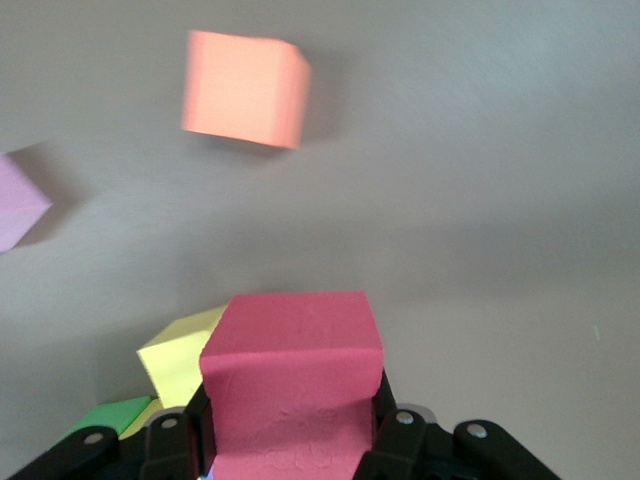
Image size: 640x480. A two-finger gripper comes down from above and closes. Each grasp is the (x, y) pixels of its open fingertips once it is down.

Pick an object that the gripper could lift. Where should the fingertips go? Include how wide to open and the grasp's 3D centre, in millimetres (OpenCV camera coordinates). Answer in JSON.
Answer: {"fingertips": [[211, 142], [297, 43]], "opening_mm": 90, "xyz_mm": [-49, -102, 268]}

